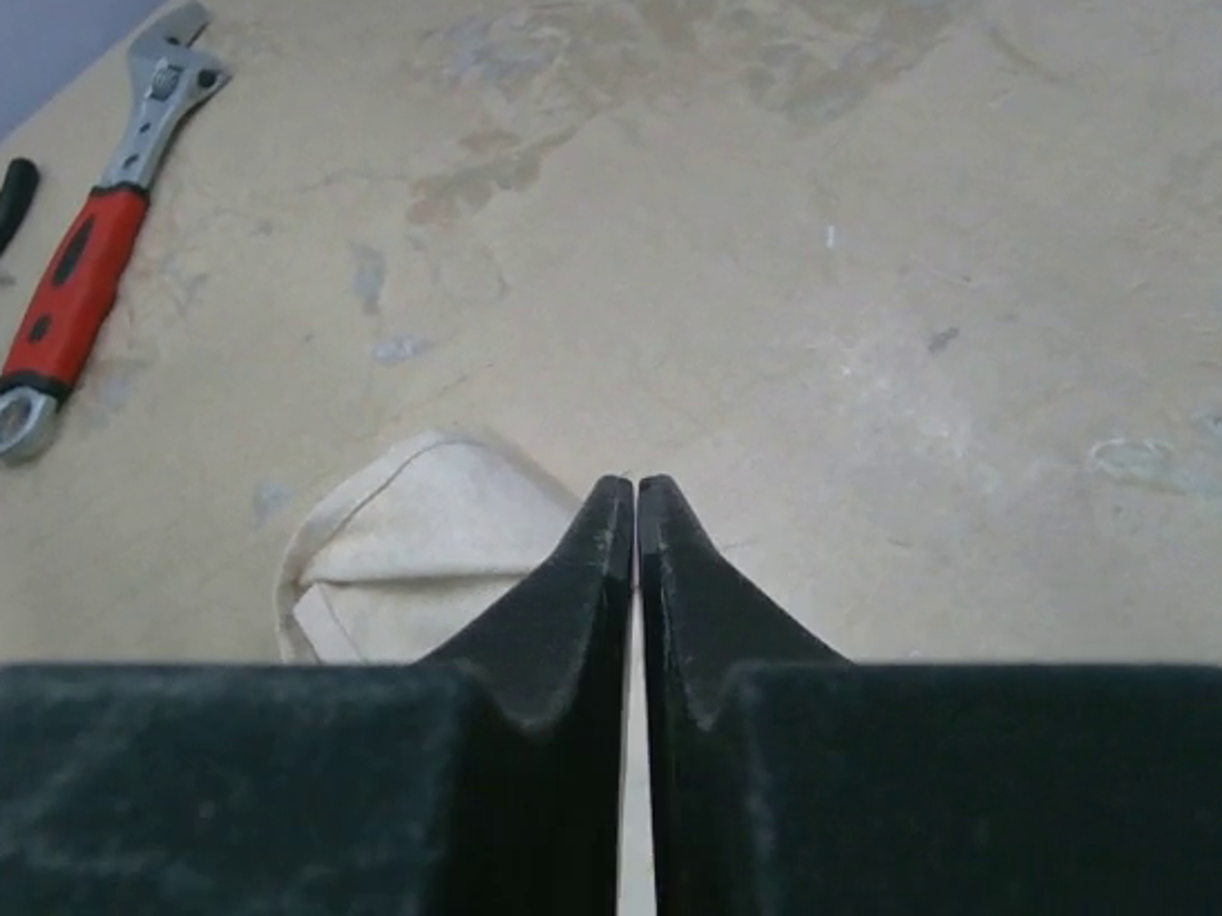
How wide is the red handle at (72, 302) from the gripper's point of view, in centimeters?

About 3.3 centimeters.

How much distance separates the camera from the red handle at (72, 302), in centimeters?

About 40.9 centimeters.

